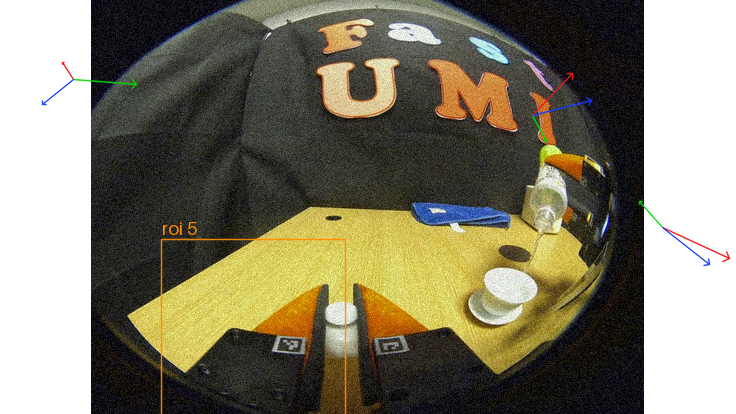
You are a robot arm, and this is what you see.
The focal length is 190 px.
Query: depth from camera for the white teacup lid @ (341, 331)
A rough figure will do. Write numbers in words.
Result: Eight centimetres
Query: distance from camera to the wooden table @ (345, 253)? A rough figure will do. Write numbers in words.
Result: Thirty-eight centimetres
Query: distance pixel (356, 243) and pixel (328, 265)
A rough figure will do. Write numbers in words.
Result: Thirteen centimetres
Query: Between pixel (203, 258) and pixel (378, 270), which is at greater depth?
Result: Pixel (203, 258)
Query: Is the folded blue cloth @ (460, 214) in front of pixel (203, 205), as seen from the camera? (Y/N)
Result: N
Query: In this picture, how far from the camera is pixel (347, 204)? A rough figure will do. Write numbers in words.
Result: Seventy-three centimetres
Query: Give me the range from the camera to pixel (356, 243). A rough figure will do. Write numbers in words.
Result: Forty-four centimetres
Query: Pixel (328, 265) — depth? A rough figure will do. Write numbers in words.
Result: Thirty-two centimetres
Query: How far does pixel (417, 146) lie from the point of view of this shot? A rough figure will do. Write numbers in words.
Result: Sixty-three centimetres
